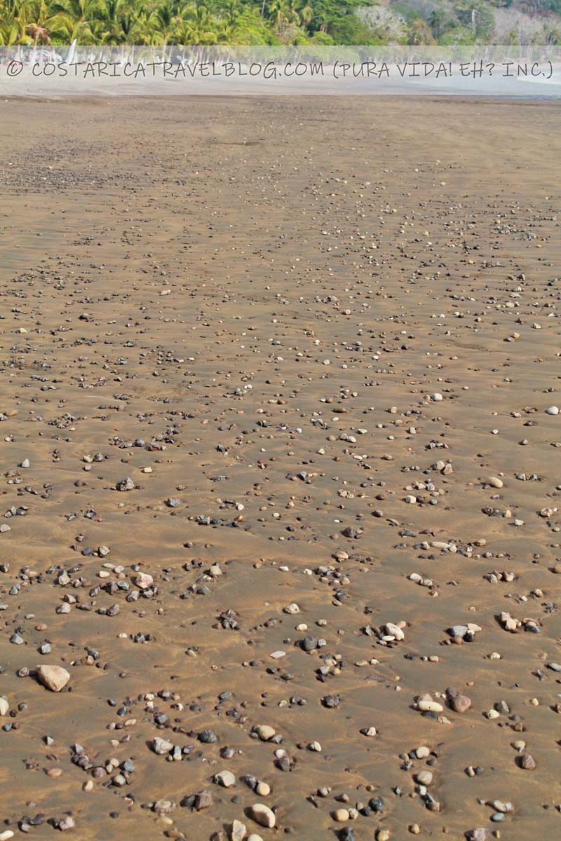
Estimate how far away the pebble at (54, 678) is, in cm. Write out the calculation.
Edge pixels: (35, 674), (70, 674)
Actual span ≈ 15.4 cm
Apparent span = 70 - 35 = 35 px
Focal length ≈ 950 px
Depth = focal length × actual span / apparent span = 950 × 15.4 / 35 = 418.0 cm
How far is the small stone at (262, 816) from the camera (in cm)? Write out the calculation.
Edge pixels: (250, 807), (275, 825)
Actual span ≈ 11.2 cm
Apparent span = √((275 - 250)² + (825 - 807)²) = 31 px
Depth = focal length × actual span / apparent span = 950 × 11.2 / 31 = 343.2 cm
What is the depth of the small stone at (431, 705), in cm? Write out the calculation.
Edge pixels: (416, 704), (443, 706)
Actual span ≈ 11.6 cm
Apparent span = √((443 - 416)² + (706 - 704)²) = 27 px
Depth = focal length × actual span / apparent span = 950 × 11.6 / 27 = 408.1 cm
